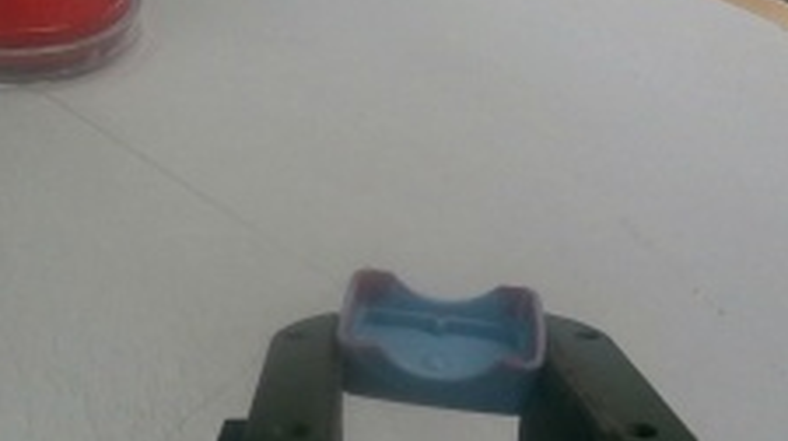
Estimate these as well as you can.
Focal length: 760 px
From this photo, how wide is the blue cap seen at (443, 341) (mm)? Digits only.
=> 12
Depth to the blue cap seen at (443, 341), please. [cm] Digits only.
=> 8.5
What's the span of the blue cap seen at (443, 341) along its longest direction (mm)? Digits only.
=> 23
